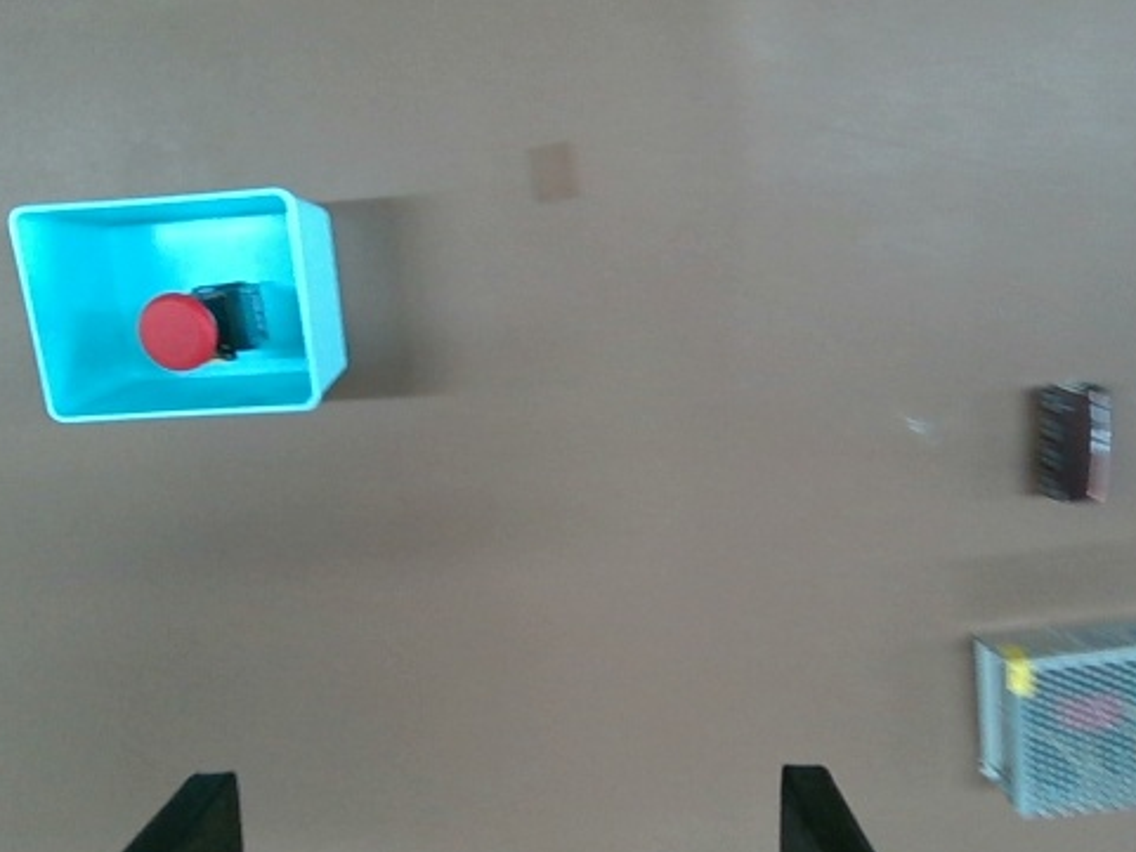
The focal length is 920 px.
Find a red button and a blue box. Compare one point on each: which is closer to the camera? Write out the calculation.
Red button: pixel (180, 333), depth ≈ 44.4 cm
Blue box: pixel (98, 263), depth ≈ 50.0 cm
Depths: 44.4 < 50.0
Closer to the camera: red button
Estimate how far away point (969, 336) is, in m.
0.496
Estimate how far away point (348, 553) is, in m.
0.549
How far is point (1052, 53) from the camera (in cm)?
45.9
